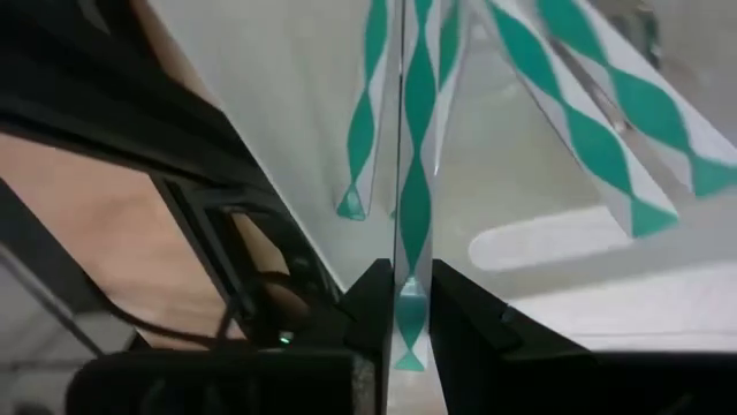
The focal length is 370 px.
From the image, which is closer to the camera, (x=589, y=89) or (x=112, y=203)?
(x=589, y=89)

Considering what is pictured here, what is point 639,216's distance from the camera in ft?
0.339

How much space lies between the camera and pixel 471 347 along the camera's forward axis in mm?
68

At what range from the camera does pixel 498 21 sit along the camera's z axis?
9.4 centimetres

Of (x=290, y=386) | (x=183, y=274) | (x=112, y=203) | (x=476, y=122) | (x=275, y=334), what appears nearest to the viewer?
(x=290, y=386)

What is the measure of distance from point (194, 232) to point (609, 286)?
235 mm

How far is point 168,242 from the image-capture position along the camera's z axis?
191mm

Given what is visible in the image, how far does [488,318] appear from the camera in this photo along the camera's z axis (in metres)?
0.069

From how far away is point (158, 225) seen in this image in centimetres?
18.4

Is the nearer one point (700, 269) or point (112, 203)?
point (112, 203)

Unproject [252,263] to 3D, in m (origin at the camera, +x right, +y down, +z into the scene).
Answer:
(-0.063, 0.029, 0.199)

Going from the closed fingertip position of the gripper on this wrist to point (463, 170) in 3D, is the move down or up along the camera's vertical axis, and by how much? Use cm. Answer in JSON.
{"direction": "up", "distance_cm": 3.6}

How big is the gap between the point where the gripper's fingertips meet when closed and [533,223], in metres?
0.111

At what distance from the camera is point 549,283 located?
22.1 centimetres

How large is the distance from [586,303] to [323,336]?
0.736 ft

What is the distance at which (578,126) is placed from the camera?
10.1 cm

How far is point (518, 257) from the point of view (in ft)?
0.686

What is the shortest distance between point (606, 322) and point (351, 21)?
0.242 metres

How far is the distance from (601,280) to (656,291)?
0.119ft

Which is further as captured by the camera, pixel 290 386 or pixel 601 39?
pixel 601 39

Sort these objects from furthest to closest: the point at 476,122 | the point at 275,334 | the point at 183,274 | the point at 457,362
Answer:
the point at 275,334 > the point at 183,274 > the point at 476,122 > the point at 457,362

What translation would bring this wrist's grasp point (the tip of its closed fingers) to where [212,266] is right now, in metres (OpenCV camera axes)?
(-0.094, 0.012, 0.088)

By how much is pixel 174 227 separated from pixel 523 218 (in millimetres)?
175

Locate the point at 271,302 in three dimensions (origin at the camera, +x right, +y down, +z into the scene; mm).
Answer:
(-58, 55, 219)

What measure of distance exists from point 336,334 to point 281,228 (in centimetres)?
12.5

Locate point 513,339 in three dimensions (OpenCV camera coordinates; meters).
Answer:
(0.023, 0.021, 0.061)

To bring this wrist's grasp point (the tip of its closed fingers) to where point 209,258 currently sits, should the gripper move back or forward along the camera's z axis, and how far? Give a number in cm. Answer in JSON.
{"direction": "forward", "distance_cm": 8.3}
